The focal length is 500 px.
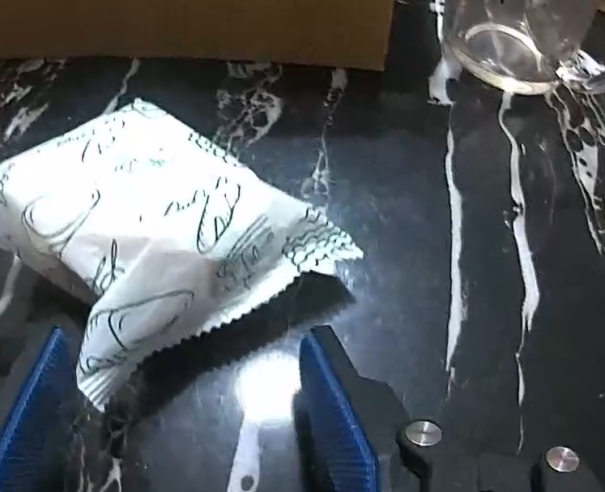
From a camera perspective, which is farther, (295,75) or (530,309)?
(295,75)

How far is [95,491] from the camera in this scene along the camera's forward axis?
0.12 m

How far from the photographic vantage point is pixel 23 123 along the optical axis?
0.20 metres

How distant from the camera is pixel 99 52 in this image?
220mm

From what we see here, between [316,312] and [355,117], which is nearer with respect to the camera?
[316,312]

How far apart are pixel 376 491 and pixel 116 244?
8.2cm

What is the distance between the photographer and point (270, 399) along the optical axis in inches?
5.58

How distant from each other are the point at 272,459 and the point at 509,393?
0.251ft

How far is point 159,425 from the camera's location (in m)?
0.14

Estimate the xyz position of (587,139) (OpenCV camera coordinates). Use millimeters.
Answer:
(141, -46, 210)

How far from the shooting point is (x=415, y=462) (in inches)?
3.12

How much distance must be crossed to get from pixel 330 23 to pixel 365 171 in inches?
2.69

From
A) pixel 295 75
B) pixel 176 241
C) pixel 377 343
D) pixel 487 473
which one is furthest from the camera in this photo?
pixel 295 75

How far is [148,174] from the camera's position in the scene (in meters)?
0.13

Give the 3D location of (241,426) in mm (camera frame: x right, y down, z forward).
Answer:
(-16, 52, 137)

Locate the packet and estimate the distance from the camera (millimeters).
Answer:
(162,216), 122 millimeters

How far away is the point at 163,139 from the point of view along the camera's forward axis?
5.64 inches

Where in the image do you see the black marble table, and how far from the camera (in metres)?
(557, 265), 0.172 metres

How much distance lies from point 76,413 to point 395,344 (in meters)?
0.10
